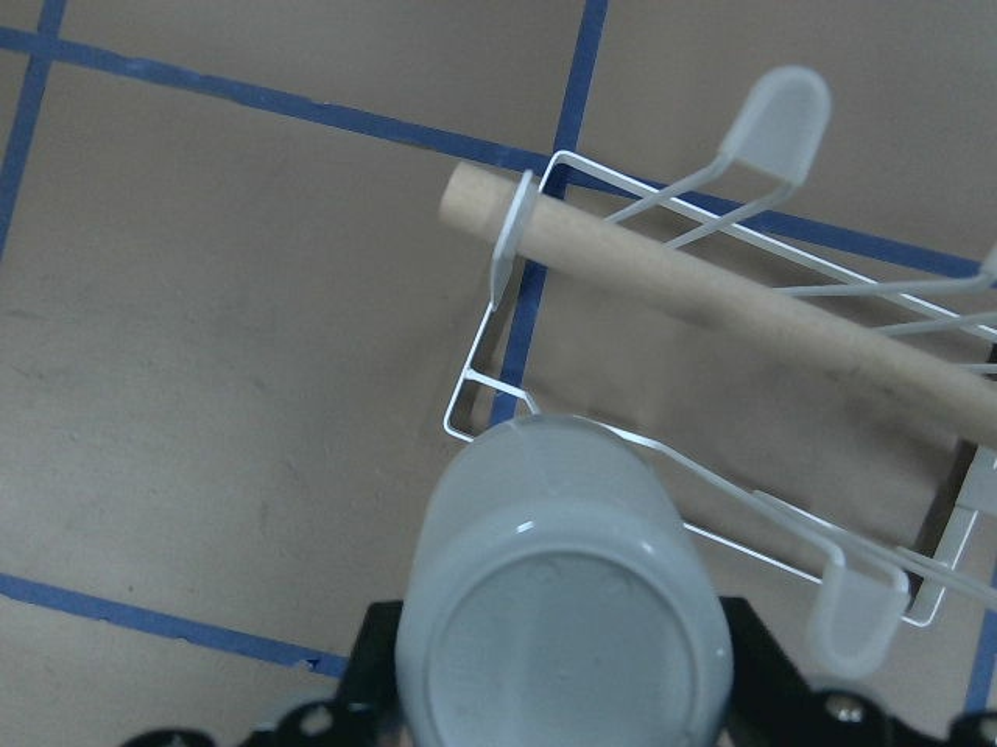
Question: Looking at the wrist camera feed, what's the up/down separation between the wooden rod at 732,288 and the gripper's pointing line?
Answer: Estimate: 3.0 inches up.

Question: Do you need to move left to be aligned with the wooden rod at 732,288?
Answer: no

